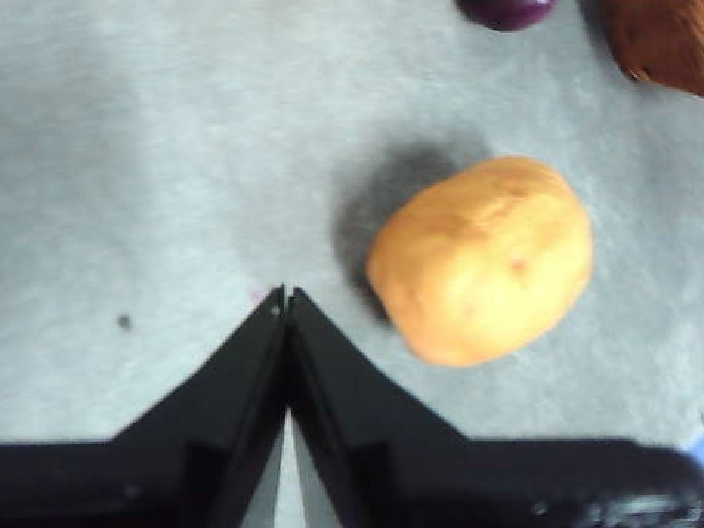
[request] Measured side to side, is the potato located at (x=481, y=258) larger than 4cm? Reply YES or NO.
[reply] YES
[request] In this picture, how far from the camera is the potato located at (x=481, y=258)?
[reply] Roughly 20.2cm
